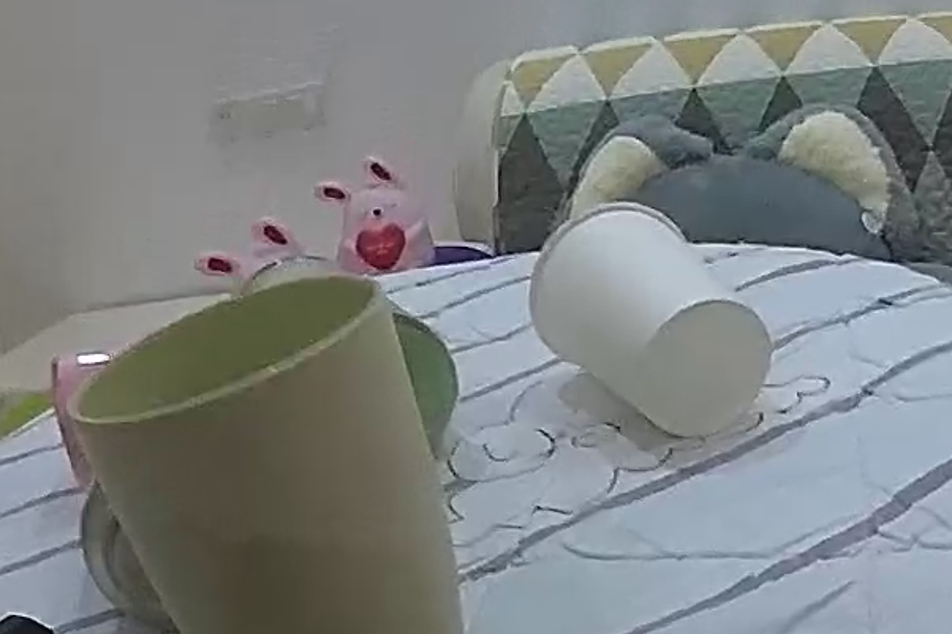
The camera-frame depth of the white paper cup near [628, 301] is 34.0 cm.
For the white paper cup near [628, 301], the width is 5.7 cm.
